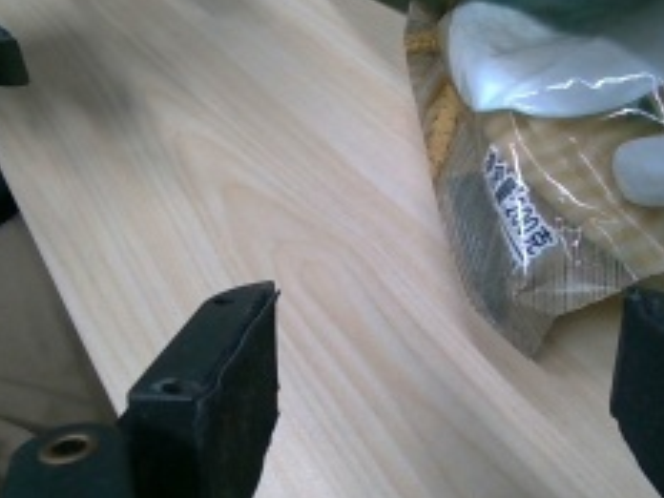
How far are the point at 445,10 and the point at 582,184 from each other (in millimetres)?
104

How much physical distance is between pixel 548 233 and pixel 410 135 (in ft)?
0.28

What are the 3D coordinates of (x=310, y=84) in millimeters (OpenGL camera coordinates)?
(-8, 64, -248)

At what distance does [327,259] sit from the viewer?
0.20 meters

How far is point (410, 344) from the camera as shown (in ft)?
0.55

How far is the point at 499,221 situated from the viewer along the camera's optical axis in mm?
147

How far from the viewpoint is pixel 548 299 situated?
13.8 cm

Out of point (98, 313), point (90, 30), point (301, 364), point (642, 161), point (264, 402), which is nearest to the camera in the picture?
point (264, 402)

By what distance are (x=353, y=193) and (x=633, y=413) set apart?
0.13 meters

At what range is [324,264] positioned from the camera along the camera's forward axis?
19.4 centimetres

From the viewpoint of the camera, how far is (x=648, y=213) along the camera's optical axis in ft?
0.43

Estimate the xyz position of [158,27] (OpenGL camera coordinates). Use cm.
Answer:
(-8.2, 10.6, -31.2)

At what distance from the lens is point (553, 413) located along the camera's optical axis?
144 mm

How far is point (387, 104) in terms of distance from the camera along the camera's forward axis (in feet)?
0.74

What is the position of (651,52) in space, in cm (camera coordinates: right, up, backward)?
(7.6, 4.7, -14.4)

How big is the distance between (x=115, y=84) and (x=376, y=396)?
0.675 feet

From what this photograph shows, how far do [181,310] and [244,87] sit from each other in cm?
10.4

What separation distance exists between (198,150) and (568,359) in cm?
16.1

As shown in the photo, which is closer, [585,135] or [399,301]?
[585,135]

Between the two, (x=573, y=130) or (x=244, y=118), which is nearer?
(x=573, y=130)

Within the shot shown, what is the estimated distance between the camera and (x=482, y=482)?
0.14 m

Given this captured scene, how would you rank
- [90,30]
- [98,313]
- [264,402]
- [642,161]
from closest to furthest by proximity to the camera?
1. [264,402]
2. [642,161]
3. [98,313]
4. [90,30]

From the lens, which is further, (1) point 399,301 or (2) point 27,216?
(2) point 27,216
